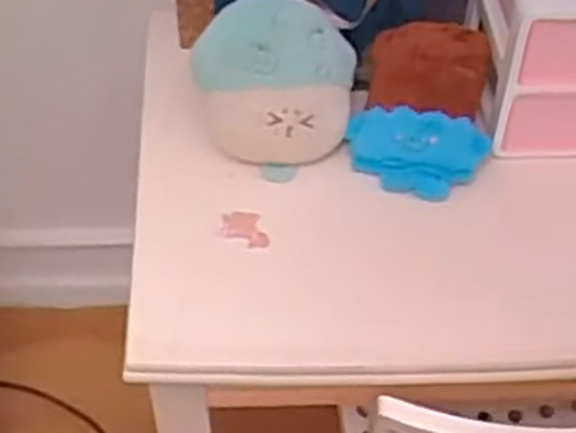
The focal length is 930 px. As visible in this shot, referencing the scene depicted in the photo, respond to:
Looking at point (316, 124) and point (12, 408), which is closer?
point (316, 124)

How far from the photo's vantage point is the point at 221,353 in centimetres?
102.0

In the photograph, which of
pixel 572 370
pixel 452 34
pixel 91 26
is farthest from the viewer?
pixel 91 26

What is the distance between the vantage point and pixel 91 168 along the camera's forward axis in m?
1.780

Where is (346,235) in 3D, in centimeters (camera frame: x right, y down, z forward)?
(7.7, 2.5, 121.5)

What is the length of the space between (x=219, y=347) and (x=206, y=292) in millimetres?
75

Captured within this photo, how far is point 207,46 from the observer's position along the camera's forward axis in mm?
1117

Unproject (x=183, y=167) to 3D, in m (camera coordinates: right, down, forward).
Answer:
(-0.124, -0.059, 1.126)

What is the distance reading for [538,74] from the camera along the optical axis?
110.1 cm

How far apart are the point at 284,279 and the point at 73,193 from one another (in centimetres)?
77.5

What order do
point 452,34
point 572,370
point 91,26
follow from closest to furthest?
point 572,370 < point 452,34 < point 91,26

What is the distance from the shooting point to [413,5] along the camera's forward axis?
49.00 inches

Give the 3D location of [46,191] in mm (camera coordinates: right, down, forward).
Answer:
(-449, -46, 1775)

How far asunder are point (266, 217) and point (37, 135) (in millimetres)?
686

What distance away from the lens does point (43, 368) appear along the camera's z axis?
74.20 inches

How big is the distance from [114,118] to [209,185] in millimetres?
636

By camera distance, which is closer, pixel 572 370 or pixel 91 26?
pixel 572 370

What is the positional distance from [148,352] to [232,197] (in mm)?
244

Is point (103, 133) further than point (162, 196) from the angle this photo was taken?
Yes

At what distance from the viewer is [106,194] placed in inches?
71.65

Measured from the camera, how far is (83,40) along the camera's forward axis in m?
1.543

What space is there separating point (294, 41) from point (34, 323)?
1.076m

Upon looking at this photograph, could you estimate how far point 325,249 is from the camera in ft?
3.952
